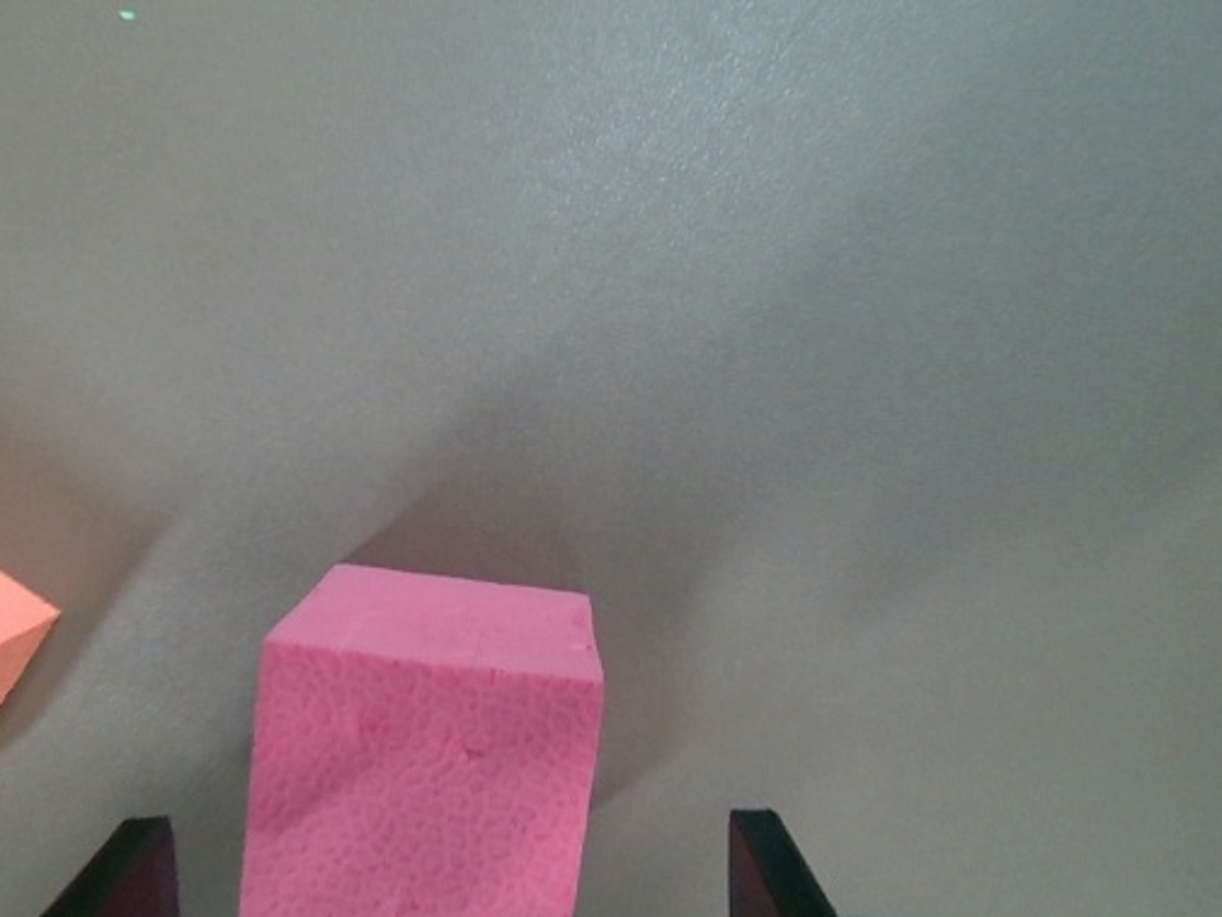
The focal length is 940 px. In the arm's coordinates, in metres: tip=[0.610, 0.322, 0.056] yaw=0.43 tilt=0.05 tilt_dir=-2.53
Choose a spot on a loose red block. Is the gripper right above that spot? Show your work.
Loose red block: at (425, 779)
Spot straight below the gripper: (453, 828)
Offset right in the picture ≈ -0.005 m
Offset up in the picture ≈ 0.009 m
Picture right, in the arm's axes = (cos(yaw), sin(yaw)) = (cos(0.43), sin(0.43)) = (0.909, 0.417)
Picture up, in the arm's axes = (-sin(yaw), cos(yaw)) = (-0.417, 0.909)
Move = offset right · picture right + offset up · picture up = -0.005 · (0.909, 0.417) + 0.009 · (-0.417, 0.909) = (-0.008, 0.006) m
Goal = tip + move = (0.610, 0.322) + (-0.008, 0.006) = (0.602, 0.328) m
Distance to move = √((-0.008)² + 0.006²) = 0.010 m
Lined up (within 0.02 m)? 0.010 < 0.02, so yes
